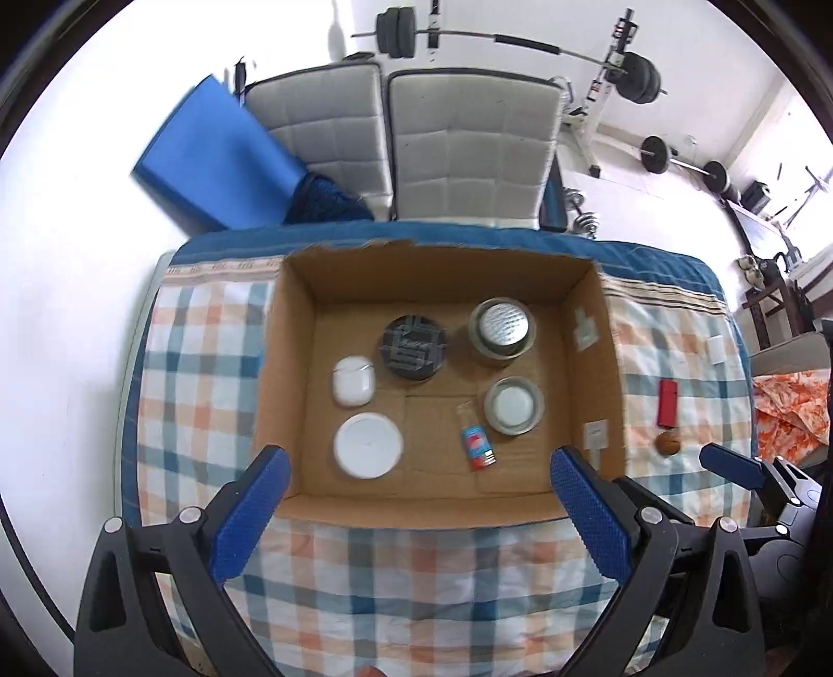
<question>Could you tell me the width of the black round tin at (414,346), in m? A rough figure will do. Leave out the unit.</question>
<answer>0.07</answer>
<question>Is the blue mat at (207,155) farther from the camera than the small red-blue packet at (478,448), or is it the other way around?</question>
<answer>blue mat</answer>
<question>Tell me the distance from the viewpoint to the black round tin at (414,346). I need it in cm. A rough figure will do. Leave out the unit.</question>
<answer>35</answer>
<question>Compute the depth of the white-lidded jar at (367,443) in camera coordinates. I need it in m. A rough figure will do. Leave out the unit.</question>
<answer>0.30</answer>
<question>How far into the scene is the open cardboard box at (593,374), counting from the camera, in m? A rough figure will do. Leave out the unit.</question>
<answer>0.31</answer>
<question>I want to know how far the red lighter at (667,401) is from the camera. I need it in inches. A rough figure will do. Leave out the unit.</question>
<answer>14</answer>
